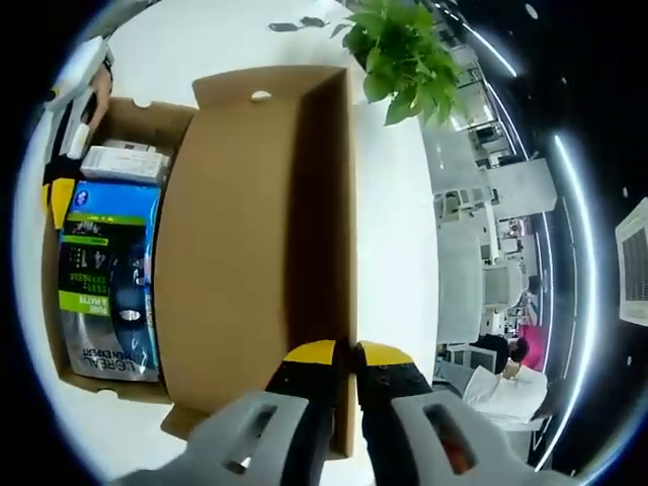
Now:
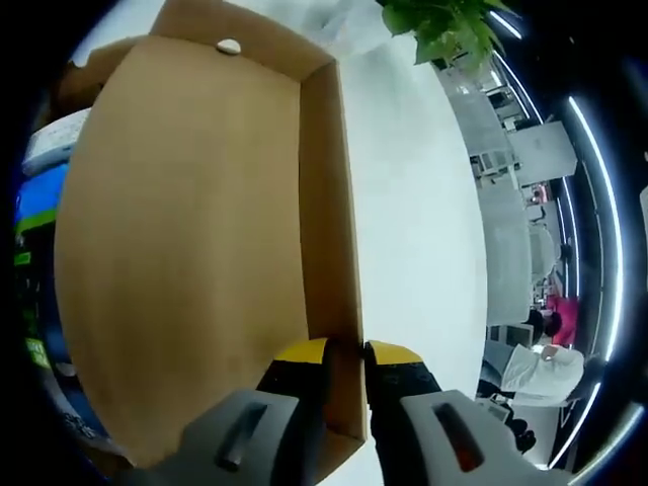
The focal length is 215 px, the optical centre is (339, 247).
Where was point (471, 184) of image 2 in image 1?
[432, 221]
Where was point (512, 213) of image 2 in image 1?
[473, 246]
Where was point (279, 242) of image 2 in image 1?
[276, 256]
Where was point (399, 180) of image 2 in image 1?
[361, 219]
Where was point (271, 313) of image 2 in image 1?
[268, 294]
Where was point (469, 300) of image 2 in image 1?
[418, 316]
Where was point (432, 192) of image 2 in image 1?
[389, 228]
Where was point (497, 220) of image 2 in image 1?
[456, 252]
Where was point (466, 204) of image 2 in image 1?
[423, 237]
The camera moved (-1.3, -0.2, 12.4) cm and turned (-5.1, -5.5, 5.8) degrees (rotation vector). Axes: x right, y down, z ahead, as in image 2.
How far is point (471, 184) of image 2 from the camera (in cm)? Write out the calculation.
Same point in image 1: (432, 221)
Lens distortion: too large to triangulate
Depth ≈ 52.7 cm
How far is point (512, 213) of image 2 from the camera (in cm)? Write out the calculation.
Same point in image 1: (473, 246)
Lens distortion: too large to triangulate
Depth ≈ 55.1 cm
